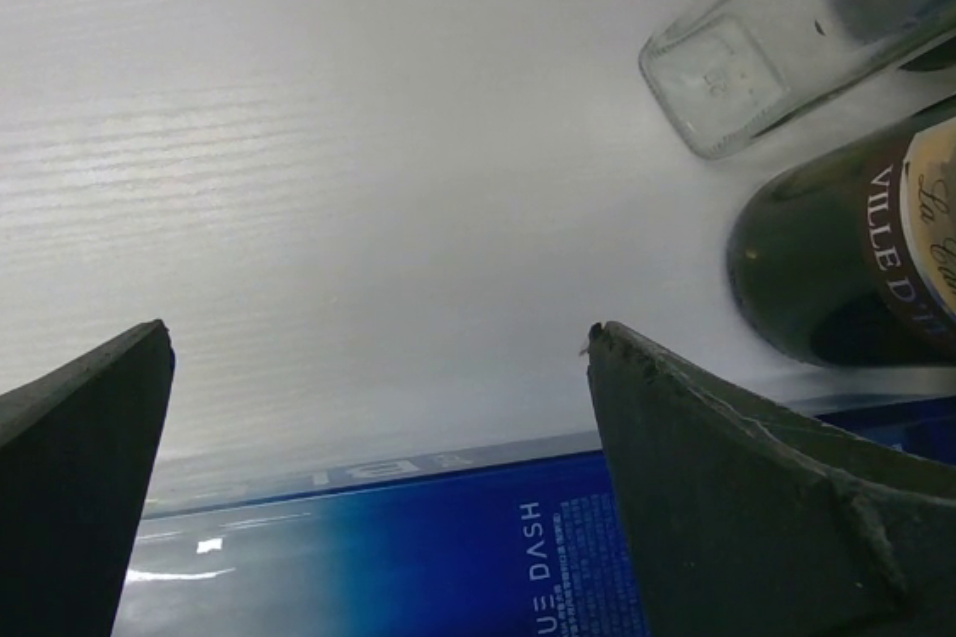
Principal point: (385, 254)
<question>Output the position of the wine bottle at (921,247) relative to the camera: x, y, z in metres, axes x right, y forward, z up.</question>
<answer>(0.132, 0.179, 0.002)</answer>
